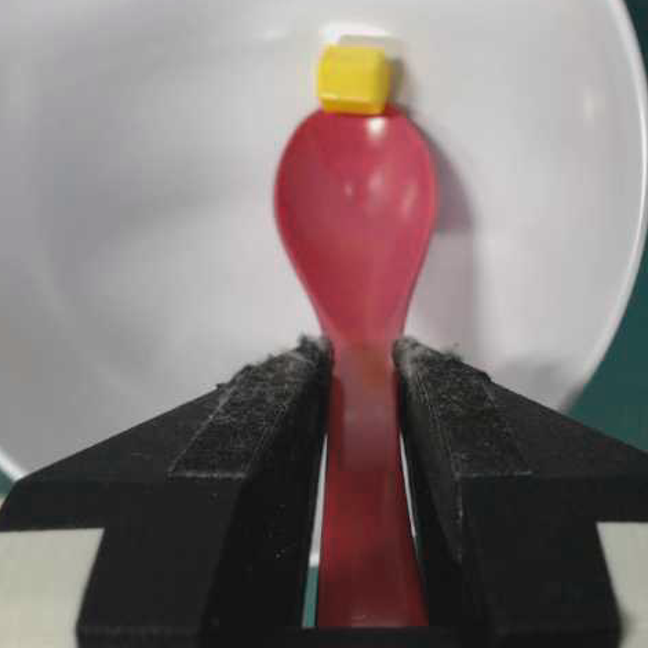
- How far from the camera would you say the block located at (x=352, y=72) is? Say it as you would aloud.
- Eight inches.
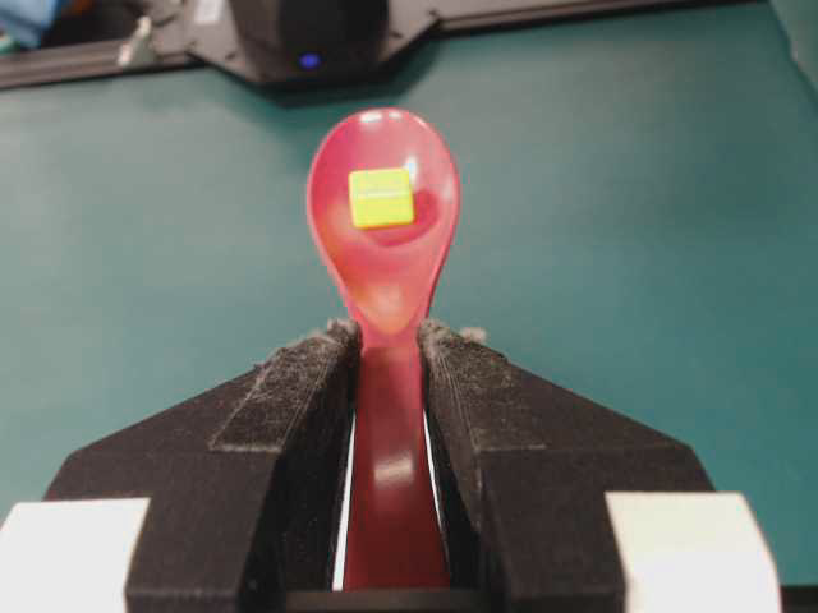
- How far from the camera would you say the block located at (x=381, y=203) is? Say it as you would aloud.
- Eight inches.
